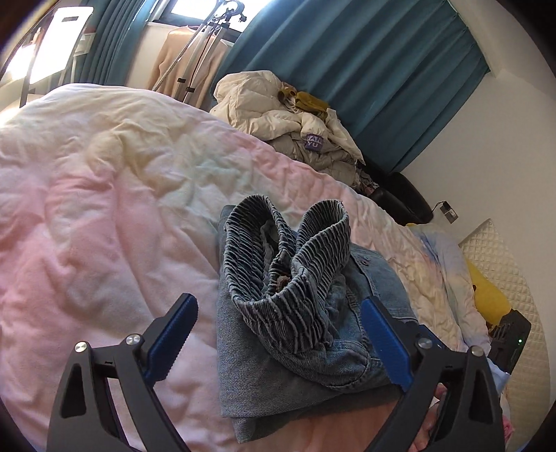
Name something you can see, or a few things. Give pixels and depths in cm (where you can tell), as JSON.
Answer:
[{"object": "yellow plush toy", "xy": [487, 296]}, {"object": "quilted headboard", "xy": [503, 257]}, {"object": "pink duvet", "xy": [104, 208], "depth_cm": 16.8}, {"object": "elastic waistband", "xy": [285, 253]}, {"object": "folded jeans", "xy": [298, 347], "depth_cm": 12.7}]

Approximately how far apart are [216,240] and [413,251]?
0.70 metres

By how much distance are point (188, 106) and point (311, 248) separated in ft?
1.31

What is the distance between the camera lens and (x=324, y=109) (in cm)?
93.8

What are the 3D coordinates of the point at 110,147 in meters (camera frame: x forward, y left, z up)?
(0.202, 0.225, 0.121)

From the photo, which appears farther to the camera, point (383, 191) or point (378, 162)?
point (378, 162)

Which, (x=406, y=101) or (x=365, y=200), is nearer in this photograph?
(x=365, y=200)

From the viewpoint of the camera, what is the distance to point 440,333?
0.49 meters

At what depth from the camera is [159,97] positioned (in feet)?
1.02

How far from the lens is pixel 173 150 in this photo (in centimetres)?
28.1

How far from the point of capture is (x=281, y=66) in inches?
39.68

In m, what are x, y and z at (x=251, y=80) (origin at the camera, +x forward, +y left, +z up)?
(0.805, 0.125, 0.741)

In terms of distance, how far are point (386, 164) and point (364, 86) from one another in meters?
0.78

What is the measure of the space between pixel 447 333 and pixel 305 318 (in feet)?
2.44

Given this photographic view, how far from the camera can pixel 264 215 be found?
0.23 metres

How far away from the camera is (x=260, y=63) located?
96.3cm

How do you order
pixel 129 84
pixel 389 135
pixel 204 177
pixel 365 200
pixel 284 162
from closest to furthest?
pixel 204 177 → pixel 284 162 → pixel 365 200 → pixel 129 84 → pixel 389 135

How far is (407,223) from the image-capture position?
1.12m
